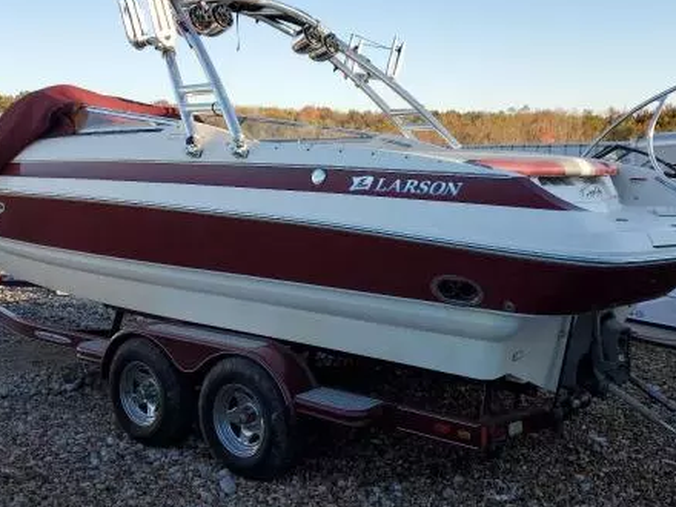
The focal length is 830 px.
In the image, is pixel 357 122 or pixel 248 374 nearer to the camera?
pixel 248 374

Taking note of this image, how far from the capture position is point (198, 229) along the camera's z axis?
4537mm

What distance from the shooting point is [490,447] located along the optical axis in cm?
399

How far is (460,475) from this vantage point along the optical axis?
432 cm

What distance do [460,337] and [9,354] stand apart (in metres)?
4.39

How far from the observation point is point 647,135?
6680mm

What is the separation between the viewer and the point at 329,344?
4.21 m

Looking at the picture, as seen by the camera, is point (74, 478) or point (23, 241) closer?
point (74, 478)

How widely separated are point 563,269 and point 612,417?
2.07 meters

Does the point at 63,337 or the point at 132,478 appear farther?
the point at 63,337

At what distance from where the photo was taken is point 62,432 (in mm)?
5000

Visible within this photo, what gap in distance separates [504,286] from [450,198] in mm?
453

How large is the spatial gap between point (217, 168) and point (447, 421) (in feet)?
5.98

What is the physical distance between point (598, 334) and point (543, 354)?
13.0 inches

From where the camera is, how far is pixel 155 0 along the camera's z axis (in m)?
4.67

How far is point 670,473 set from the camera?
4292mm

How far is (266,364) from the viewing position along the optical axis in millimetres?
4157

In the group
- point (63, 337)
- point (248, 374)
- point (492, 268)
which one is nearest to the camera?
point (492, 268)

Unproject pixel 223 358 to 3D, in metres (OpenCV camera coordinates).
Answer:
(-0.60, 0.55, 4.39)

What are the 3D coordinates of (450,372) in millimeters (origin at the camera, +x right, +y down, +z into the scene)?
(518, 544, 3803)

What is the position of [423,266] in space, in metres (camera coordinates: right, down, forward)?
(0.38, 0.06, 3.72)

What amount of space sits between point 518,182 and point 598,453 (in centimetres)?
185

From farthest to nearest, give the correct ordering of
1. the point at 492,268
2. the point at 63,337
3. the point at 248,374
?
the point at 63,337 > the point at 248,374 > the point at 492,268
